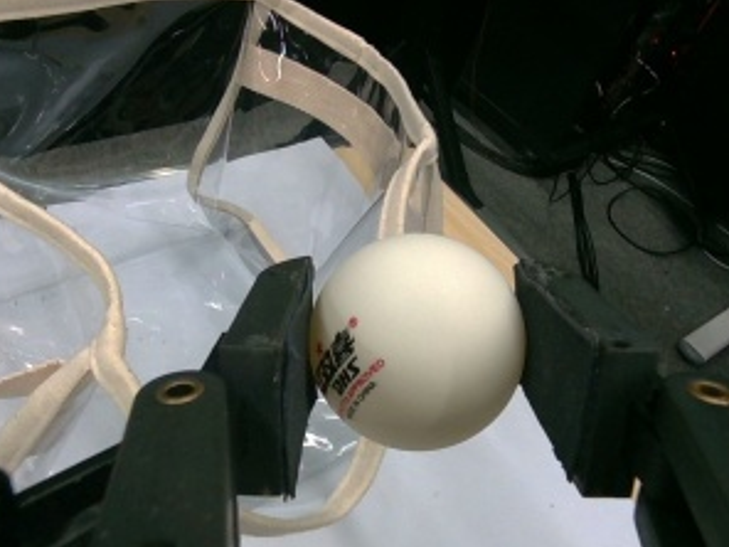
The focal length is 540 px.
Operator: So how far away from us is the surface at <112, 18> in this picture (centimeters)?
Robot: 26.0
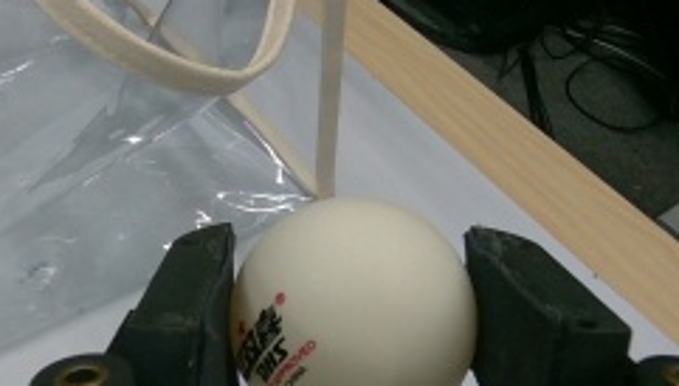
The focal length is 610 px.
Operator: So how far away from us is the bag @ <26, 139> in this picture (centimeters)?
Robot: 34.9
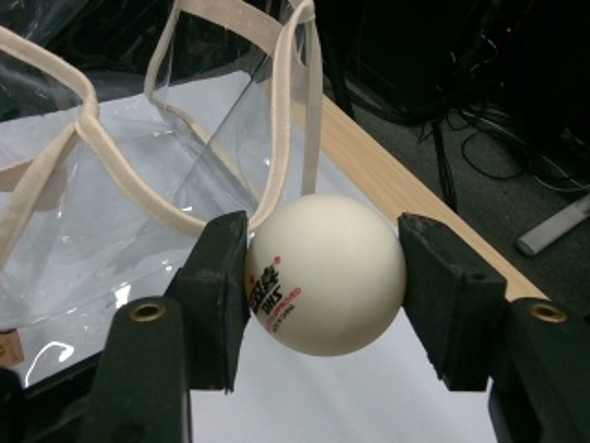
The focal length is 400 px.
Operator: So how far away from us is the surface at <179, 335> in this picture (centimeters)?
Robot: 6.1
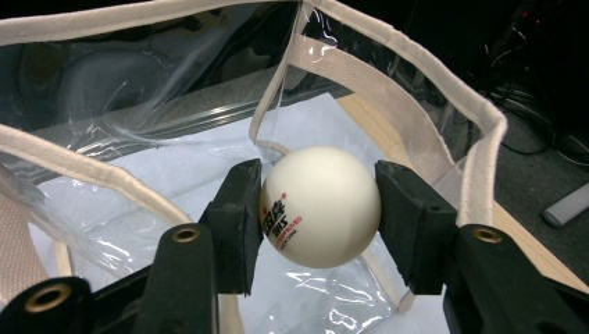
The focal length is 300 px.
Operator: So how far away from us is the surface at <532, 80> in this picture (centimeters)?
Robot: 148.0
